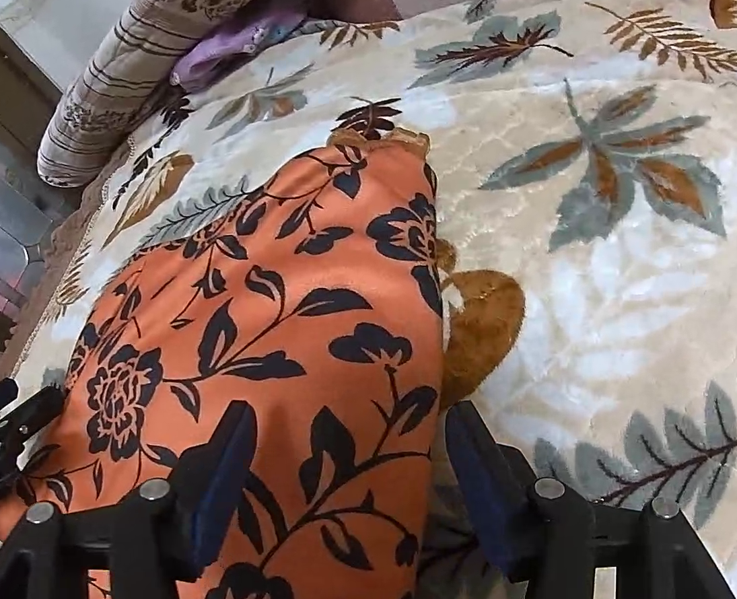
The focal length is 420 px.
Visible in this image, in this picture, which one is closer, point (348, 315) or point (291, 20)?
point (348, 315)

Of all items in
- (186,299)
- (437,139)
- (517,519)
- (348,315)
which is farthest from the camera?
(437,139)

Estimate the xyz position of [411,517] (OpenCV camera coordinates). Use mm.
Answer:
(15, 75, 127)

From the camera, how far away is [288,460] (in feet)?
0.447

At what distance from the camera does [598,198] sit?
204mm

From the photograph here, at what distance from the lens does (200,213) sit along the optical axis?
0.372 meters

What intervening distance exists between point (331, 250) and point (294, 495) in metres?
0.111

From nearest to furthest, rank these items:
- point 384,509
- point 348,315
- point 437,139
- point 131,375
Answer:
1. point 384,509
2. point 348,315
3. point 131,375
4. point 437,139

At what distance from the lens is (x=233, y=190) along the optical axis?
14.42 inches

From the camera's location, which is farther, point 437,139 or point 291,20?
point 291,20

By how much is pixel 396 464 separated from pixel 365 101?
0.327 meters

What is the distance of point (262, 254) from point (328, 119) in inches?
8.03

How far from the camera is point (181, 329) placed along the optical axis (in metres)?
0.199

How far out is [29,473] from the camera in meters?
0.173

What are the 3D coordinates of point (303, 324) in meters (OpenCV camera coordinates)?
(-0.027, 0.010, 0.172)

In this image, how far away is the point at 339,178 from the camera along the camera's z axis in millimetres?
214

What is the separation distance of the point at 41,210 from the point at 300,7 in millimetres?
854

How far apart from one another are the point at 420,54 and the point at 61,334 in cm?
50.9

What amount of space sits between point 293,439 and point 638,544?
0.376ft

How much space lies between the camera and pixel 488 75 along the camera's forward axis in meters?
0.298

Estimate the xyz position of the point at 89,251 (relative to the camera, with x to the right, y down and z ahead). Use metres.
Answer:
(-0.390, -0.068, 0.482)

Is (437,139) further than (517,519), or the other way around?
(437,139)

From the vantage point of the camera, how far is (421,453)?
0.470ft
